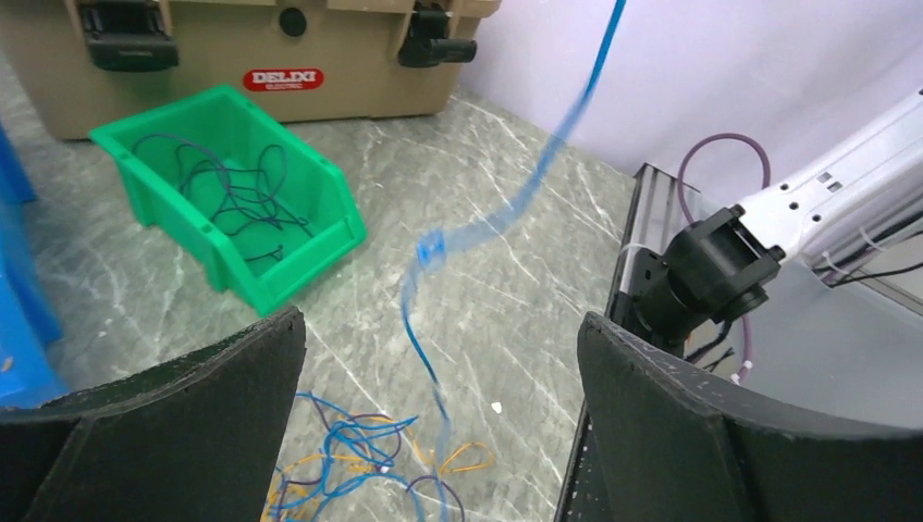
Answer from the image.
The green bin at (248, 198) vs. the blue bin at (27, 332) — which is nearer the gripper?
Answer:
blue bin
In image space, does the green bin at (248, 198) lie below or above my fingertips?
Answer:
above
